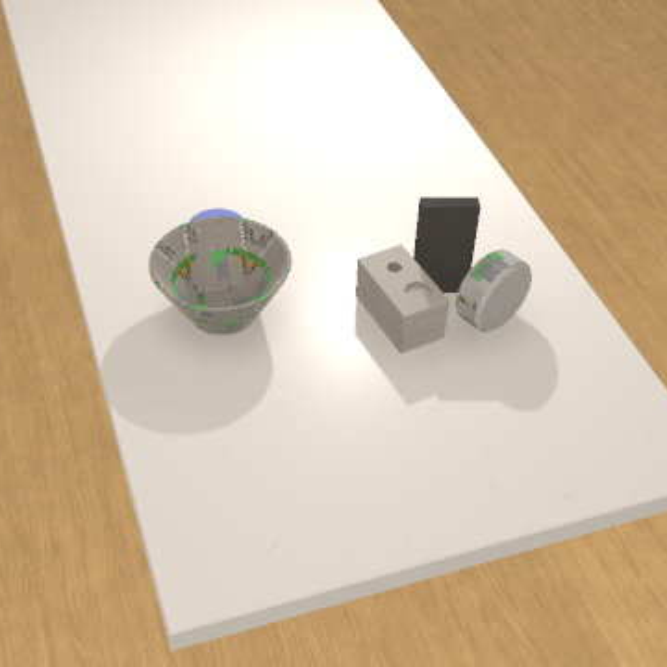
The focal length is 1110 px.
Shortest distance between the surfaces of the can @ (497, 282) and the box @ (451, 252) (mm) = 27
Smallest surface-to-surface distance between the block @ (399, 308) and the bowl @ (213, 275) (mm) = 74
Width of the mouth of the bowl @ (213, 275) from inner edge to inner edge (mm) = 139
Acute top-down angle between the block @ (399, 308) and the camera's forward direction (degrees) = 29
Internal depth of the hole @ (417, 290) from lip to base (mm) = 5
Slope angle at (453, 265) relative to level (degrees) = 90
